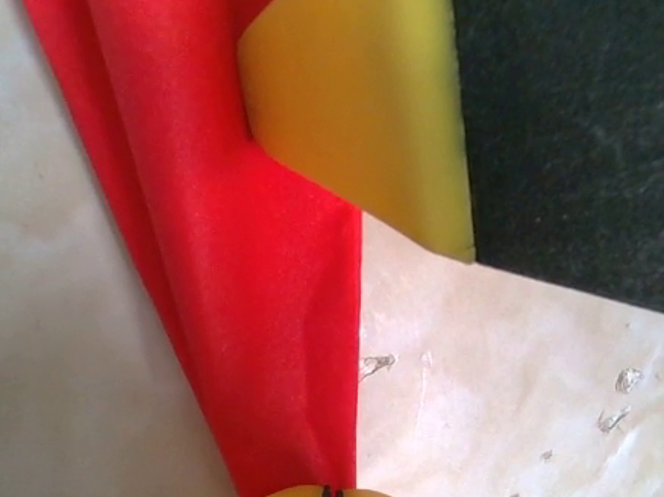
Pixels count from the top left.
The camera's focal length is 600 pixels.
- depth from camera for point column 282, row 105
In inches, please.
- 3.0 inches.
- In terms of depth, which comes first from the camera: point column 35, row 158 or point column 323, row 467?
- Point column 35, row 158.
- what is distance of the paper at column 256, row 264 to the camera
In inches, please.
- 3.5 inches.
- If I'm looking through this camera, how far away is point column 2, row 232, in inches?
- 2.9 inches.
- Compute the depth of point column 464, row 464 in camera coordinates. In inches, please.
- 4.6 inches.
